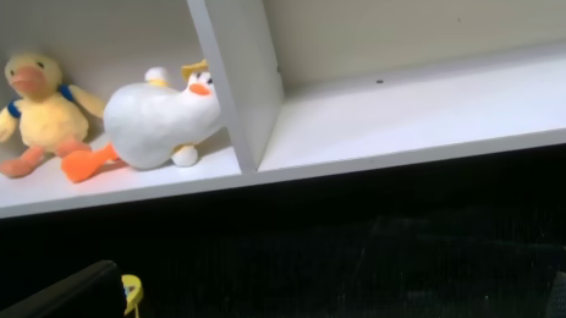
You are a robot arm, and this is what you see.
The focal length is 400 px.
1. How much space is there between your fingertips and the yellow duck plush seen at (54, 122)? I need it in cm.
Approximately 44.1 centimeters
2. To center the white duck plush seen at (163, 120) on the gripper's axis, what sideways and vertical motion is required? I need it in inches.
Left by 5.3 inches, down by 2.5 inches
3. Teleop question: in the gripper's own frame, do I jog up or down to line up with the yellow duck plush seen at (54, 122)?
Down
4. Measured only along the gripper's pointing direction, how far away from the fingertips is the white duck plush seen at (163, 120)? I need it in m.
Approximately 0.239 meters
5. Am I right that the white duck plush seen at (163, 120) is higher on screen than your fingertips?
Yes
